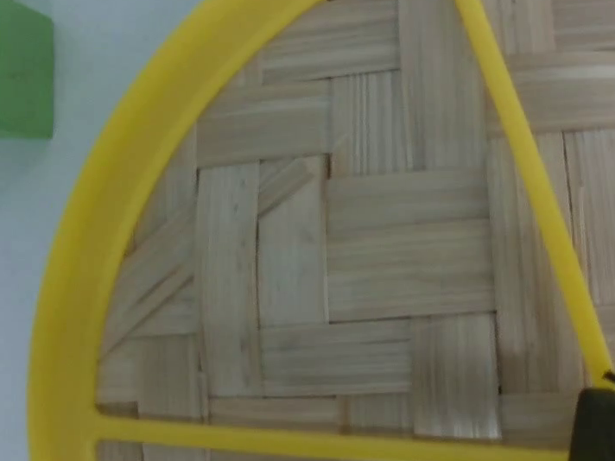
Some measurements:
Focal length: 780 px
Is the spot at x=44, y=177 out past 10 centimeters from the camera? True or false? true
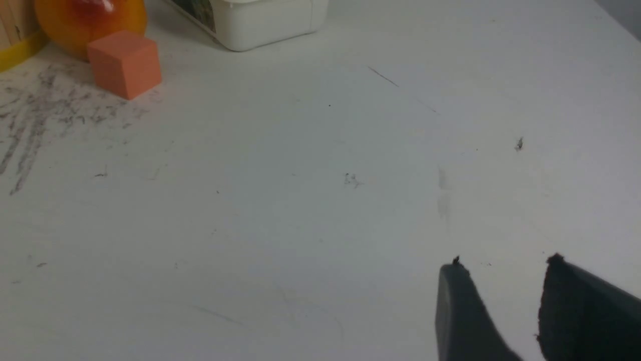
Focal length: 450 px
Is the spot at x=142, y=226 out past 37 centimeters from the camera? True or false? false
